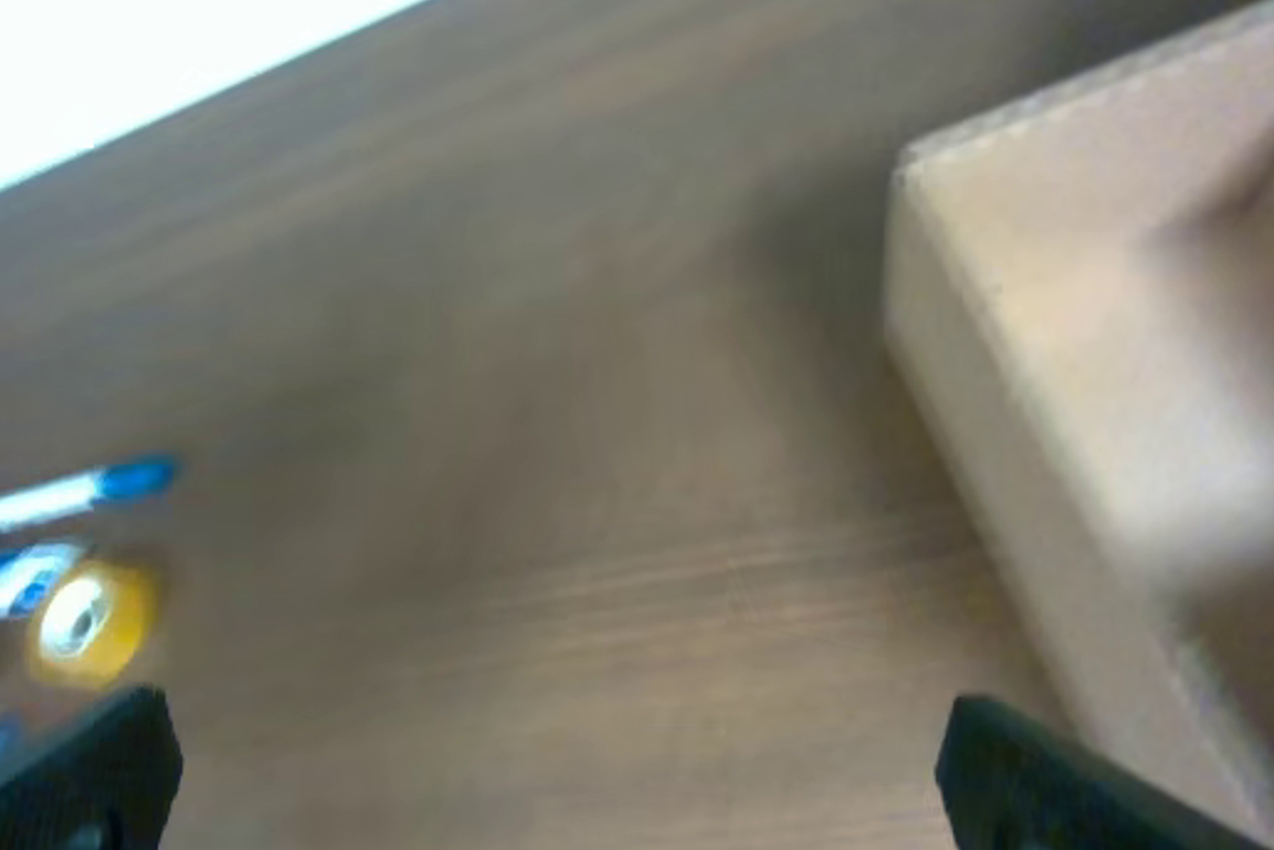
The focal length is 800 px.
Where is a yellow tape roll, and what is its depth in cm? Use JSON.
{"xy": [92, 618], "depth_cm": 38.4}
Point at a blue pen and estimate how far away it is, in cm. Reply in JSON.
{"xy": [127, 483], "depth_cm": 41.9}
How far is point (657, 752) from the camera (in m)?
0.29
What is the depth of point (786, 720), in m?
0.28
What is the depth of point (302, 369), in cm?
42.0
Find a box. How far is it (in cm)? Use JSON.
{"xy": [1124, 235], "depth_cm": 28.7}
